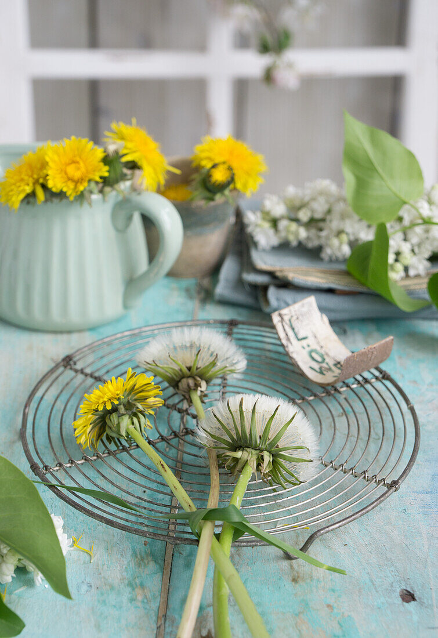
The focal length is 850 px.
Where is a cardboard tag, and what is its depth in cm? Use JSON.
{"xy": [323, 344], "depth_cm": 41.8}
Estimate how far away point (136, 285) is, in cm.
45.4
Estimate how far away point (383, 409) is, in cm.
38.8
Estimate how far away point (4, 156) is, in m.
0.44
